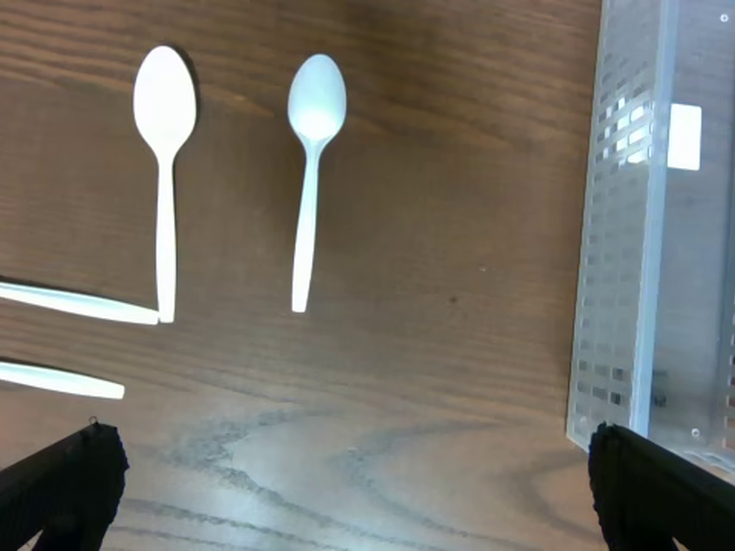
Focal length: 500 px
Prompt: How far into the scene is the point at (568, 378), counting from the camera?
a. 493 mm
b. 332 mm
Response: b.

Prompt: Can you tell me whether the point at (634, 61) or the container at (715, 228) is closer to the camera?
a. the point at (634, 61)
b. the container at (715, 228)
Response: a.

Prompt: As seen in the photo, which lies farther from the camera: the point at (403, 299) or the point at (639, 164)?
a. the point at (403, 299)
b. the point at (639, 164)
Response: a.

Prompt: Estimate the camera's range to the point at (642, 328).
a. 26 mm
b. 254 mm
c. 118 mm
d. 55 mm
Response: b.

Prompt: Determine the distance from the container at (715, 228) to the point at (642, 328).
a. 150 mm
b. 308 mm
Response: a.

Prompt: Find the distance between the point at (115, 401) and the camera.
a. 620 mm
b. 1282 mm
c. 300 mm
Response: c.

Prompt: How far is the point at (539, 189) from me, looking through this camera?
a. 83 mm
b. 338 mm
c. 41 mm
d. 167 mm
Response: b.

Prompt: How far is the point at (115, 401) to the point at (639, 164)?
a. 334 mm
b. 192 mm
Response: a.

